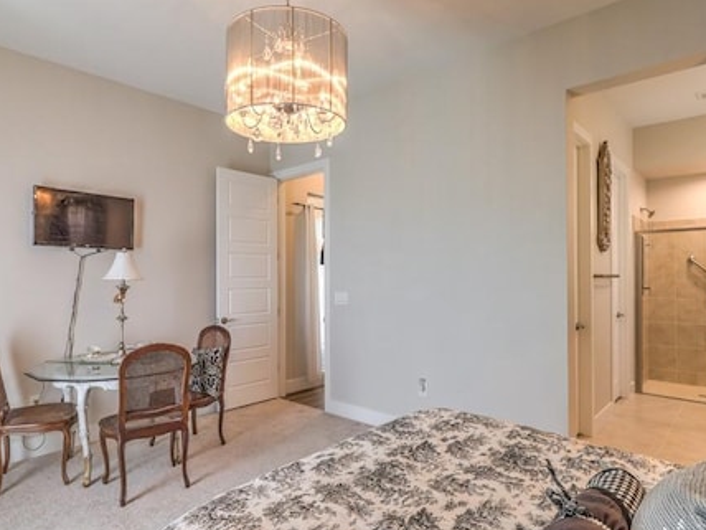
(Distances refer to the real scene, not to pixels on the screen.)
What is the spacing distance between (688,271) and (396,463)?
5.24m

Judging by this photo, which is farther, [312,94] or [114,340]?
[114,340]

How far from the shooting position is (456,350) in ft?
11.3

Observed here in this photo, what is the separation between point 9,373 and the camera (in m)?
2.99

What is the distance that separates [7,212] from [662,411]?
5.83m

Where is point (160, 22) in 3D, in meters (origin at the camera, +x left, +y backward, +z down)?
(1.22, -2.86, -1.52)

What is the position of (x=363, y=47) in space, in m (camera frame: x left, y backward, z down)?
(-0.06, -3.29, -1.53)

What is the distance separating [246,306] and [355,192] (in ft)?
5.08

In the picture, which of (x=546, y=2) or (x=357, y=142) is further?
(x=357, y=142)

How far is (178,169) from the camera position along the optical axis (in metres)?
4.09

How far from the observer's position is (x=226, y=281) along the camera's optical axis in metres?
4.22

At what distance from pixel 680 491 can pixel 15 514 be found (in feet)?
9.85

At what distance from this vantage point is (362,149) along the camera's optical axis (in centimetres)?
409

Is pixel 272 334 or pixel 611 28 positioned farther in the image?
pixel 272 334

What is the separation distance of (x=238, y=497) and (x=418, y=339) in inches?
99.3

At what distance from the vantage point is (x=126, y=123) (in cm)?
374

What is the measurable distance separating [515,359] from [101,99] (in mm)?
3767

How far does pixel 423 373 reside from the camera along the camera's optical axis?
3.61 meters

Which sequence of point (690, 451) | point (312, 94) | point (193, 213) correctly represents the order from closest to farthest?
point (312, 94) → point (690, 451) → point (193, 213)

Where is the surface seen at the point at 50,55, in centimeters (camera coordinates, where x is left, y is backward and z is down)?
(222, -324, -152)

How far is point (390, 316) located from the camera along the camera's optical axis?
3.84 meters

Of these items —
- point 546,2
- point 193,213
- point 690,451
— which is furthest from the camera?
point 193,213

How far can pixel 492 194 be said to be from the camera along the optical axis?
3298 millimetres
